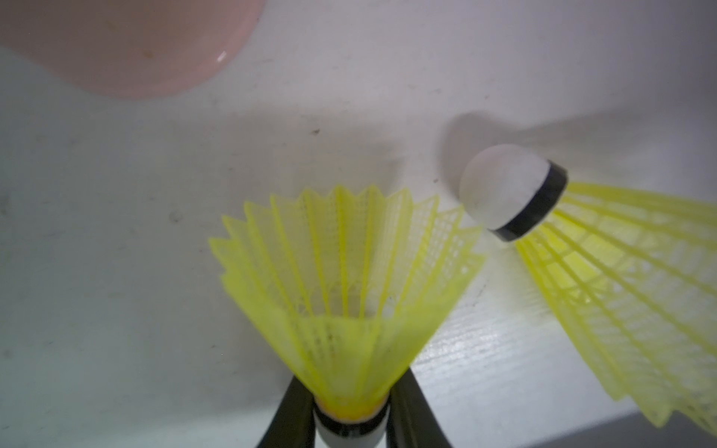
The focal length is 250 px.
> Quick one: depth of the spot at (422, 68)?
About 8.5 centimeters
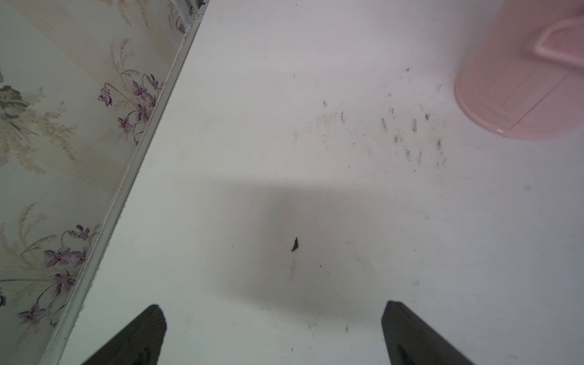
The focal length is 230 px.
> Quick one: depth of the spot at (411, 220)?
About 18.3 centimeters
